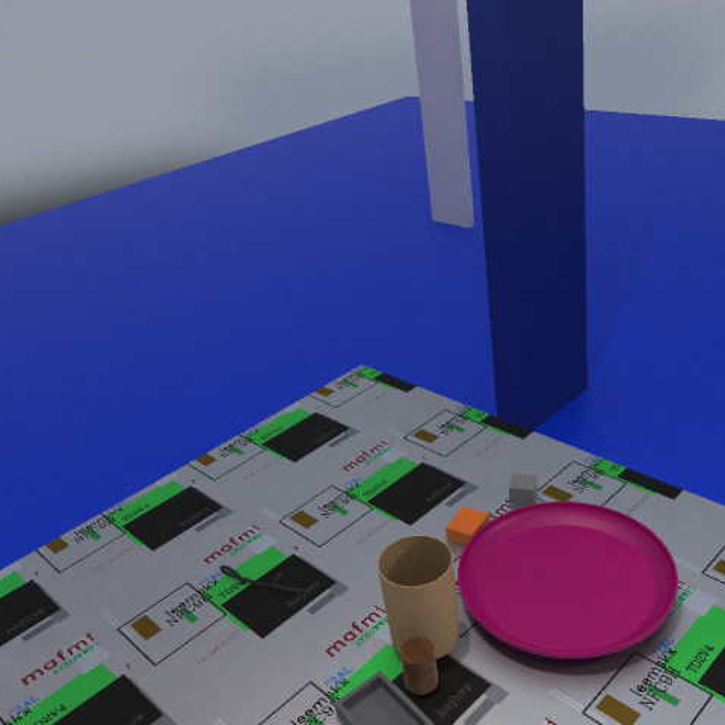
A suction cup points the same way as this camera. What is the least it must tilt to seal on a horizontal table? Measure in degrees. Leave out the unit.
62

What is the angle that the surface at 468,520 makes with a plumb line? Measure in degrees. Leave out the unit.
90

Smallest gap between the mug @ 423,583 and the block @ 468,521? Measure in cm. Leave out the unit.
11.1

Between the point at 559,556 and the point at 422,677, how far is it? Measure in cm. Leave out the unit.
25.1

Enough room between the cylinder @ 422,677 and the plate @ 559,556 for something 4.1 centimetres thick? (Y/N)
Y

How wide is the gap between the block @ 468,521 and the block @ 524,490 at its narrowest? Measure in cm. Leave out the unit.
4.3

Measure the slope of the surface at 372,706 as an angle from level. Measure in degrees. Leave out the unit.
0

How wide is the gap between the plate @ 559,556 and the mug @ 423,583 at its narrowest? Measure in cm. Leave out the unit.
1.1

